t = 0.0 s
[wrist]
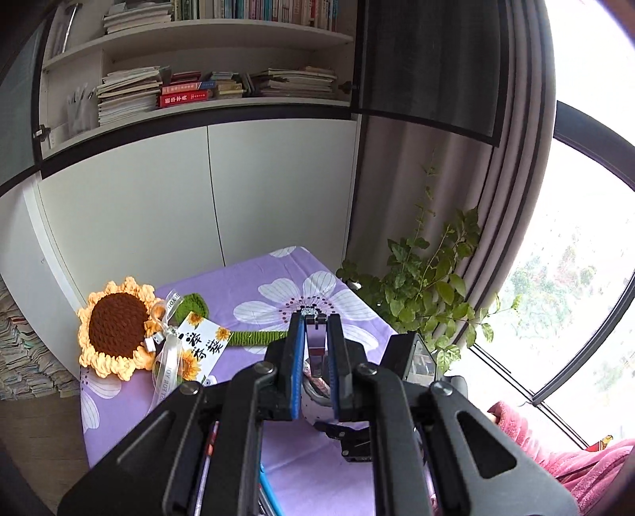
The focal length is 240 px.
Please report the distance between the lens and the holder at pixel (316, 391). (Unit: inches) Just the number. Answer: 8.8
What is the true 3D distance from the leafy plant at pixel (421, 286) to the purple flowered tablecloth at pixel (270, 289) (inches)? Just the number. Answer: 16.3
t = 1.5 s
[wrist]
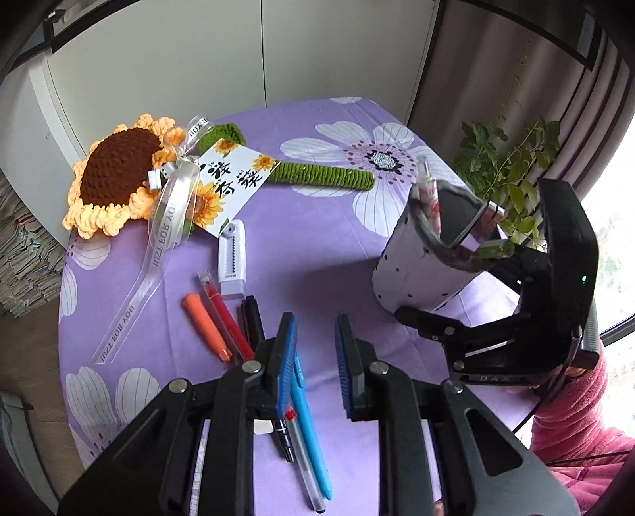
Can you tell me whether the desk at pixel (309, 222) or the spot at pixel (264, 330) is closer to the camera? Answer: spot at pixel (264, 330)
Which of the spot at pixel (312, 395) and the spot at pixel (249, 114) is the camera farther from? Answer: spot at pixel (249, 114)
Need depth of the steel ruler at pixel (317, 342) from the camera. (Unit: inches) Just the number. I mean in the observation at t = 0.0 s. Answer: 4.7
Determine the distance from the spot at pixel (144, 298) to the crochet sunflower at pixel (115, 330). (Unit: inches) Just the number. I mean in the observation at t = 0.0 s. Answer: 3.8
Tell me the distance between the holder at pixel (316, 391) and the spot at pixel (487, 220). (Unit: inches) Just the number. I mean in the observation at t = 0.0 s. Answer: 26.3
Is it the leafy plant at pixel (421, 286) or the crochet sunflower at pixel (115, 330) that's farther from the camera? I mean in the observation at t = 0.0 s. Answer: leafy plant
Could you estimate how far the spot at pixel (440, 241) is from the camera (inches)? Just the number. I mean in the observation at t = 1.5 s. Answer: 4.7
